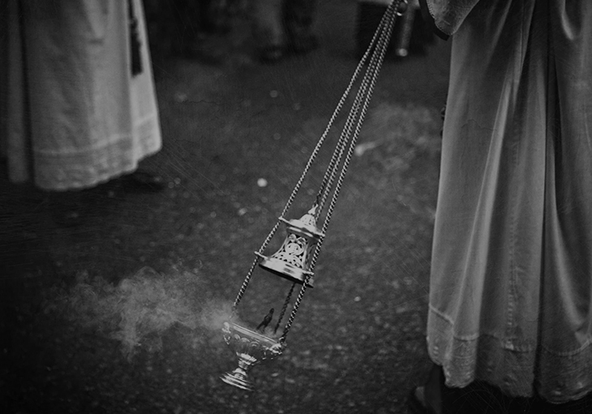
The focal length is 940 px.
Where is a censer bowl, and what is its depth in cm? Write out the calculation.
Location: (247, 352)
Opposite edges: (239, 387), (253, 330)
Span in pixels = √((253 − 239)² + (387 − 330)²) = 59 px
Actual span ≈ 10.5 cm
Distance from the camera = focal length × actual span ÷ span in pixels = 940 × 10.5 ÷ 59 = 167.3 cm
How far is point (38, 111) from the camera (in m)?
2.286
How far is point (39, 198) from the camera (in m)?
2.359
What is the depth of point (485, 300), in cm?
179.6
